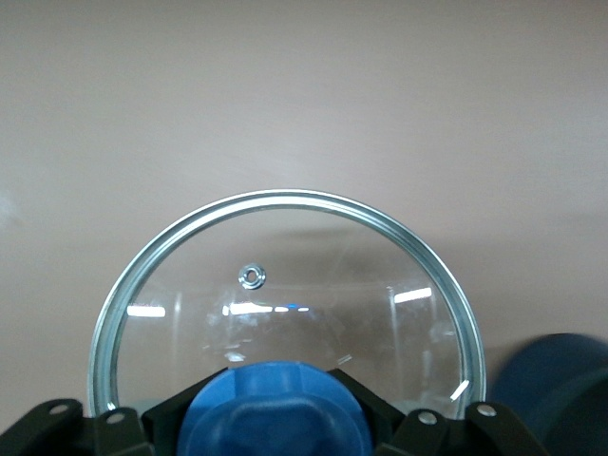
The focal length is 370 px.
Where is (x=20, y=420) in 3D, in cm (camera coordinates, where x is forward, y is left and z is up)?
(9.7, 7.6, -5.0)

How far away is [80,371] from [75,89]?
26.9 centimetres

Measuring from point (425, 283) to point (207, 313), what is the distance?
20.0 cm

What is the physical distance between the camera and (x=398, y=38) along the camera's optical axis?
33.0 centimetres

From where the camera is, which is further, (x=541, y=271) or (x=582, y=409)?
(x=541, y=271)

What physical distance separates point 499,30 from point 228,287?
0.340m

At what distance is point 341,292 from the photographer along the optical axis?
1.127 feet

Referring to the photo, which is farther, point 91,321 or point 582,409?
point 91,321

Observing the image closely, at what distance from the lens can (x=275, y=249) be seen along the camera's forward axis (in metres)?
0.347

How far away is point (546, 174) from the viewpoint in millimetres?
335

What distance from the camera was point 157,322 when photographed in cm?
33.6

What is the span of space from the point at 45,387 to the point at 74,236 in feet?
0.499

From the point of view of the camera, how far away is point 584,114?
0.331 m

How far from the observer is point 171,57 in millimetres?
335

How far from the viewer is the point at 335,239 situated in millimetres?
346

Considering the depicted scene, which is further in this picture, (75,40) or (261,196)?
(75,40)

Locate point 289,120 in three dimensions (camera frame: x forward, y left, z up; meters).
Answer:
(0.336, 0.016, 0.102)

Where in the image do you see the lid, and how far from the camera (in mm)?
[284, 284], 347 mm
